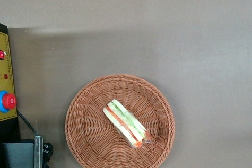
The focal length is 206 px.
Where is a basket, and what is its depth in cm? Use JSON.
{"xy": [89, 152], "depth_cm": 59.1}
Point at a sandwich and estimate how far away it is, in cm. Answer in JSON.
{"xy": [126, 123], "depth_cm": 50.1}
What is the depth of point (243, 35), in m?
0.57
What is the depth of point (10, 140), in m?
0.55
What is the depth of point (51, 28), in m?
0.58
